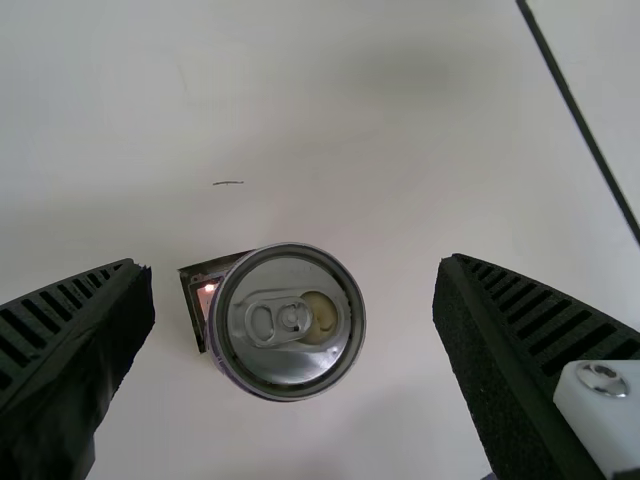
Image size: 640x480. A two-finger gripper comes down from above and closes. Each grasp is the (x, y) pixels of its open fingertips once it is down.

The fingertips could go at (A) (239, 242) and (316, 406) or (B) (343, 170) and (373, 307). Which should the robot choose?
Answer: A

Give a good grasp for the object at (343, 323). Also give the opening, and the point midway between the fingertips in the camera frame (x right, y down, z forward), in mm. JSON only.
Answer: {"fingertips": [[258, 235], [299, 417]], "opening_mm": 84, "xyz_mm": [-19, 40, 178]}

